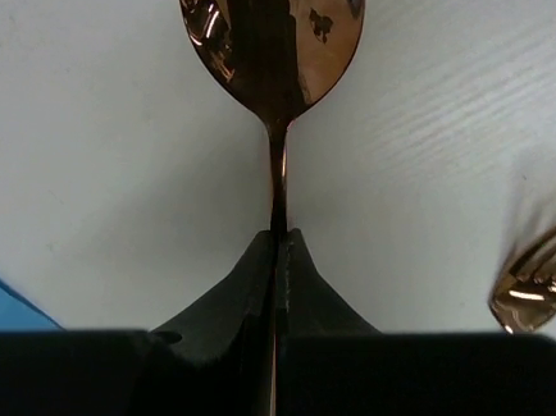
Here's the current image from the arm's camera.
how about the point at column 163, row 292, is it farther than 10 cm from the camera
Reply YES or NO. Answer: YES
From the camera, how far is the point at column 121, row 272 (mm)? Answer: 172 mm
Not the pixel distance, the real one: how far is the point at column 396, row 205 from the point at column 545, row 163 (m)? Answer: 0.045 m
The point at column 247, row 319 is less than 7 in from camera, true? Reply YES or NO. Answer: YES
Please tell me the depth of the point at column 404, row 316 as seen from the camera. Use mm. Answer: 178 mm
